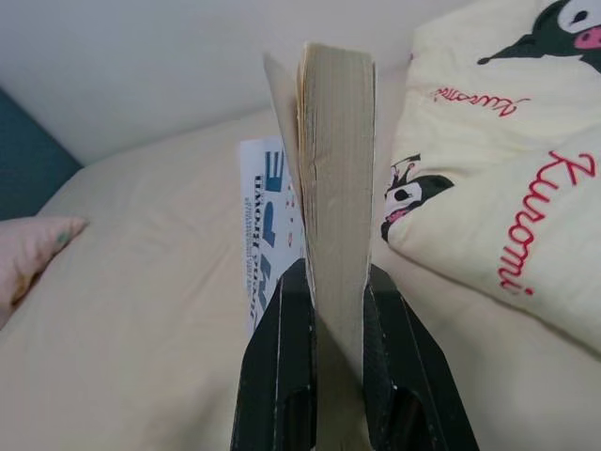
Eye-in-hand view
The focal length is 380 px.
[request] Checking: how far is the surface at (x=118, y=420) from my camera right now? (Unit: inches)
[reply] 20.0 inches.
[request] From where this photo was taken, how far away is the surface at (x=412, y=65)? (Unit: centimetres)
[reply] 71.5 centimetres.
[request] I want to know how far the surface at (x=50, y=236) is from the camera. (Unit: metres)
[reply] 0.933 metres.
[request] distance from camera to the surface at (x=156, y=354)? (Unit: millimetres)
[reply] 559 millimetres.
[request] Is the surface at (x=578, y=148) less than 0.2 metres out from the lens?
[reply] No.
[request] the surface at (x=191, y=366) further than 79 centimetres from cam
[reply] No.
